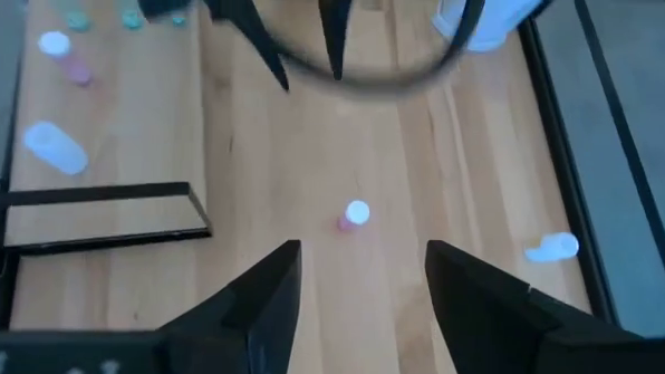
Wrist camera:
in gripper frame, up/down to the small pink medicine bottle at pixel (55, 44) (inches)? Answer in JSON. Positive means up. Answer: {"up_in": 3.0}
The small pink medicine bottle at pixel (55, 44) sideways from the fingers: how far (inches)? Answer in JSON. Use signs: + is right. Answer: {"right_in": -11.1}
8 in forward along the gripper axis — would that still leave it short of the small pink medicine bottle at pixel (55, 44)? Answer in JSON. Answer: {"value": true}
